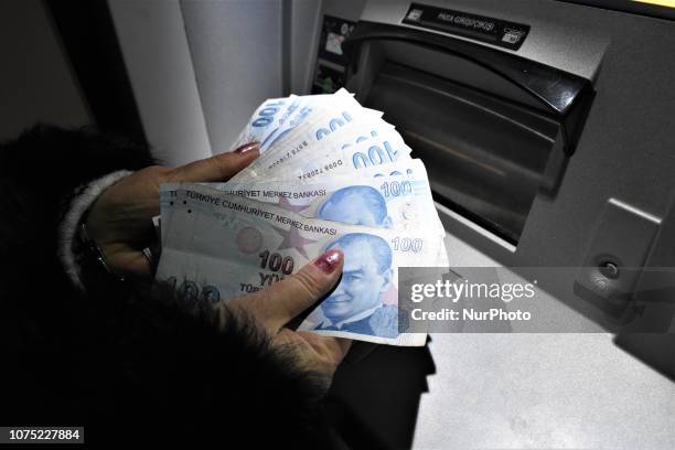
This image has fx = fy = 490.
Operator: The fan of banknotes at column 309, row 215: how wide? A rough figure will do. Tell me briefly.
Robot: The fan of banknotes at column 309, row 215: about 16 centimetres.
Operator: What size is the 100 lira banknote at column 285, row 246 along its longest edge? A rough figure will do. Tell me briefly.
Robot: I'd say 15 centimetres.
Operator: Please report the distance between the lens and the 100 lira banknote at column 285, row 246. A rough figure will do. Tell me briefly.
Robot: The 100 lira banknote at column 285, row 246 sits about 28 centimetres away.
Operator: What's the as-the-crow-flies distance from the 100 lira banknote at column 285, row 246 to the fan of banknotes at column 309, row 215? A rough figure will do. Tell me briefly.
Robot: I'd say 3 centimetres.
